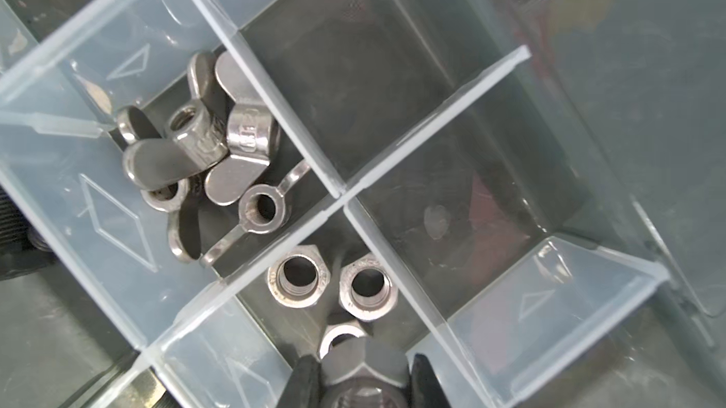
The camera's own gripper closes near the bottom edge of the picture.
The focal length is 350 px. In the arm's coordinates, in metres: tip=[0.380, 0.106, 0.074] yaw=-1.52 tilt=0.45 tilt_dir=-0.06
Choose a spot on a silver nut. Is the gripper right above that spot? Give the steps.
Silver nut: pixel (299, 275)
Going straight down, the gripper lands at: (361, 382)
Offset right in the image ≈ -0.023 m
Offset up in the image ≈ 0.014 m
Image right, in the arm's axes = (cos(yaw), sin(yaw)) = (cos(-1.52), sin(-1.52)) = (0.051, -0.999)
Image up, in the arm's axes = (-sin(yaw), cos(yaw)) = (0.999, 0.051)
Move = offset right * image right + offset up * image up = -0.023 * (0.051, -0.999) + 0.014 * (0.999, 0.051) = (0.013, 0.024) m
Goal = tip + move = (0.380, 0.106) + (0.013, 0.024) = (0.393, 0.130) m
Length of the move = sqrt(0.013^2 + 0.024^2) = 0.027 m
Lined up (within 0.02 m)? 0.027 >= 0.02, so no
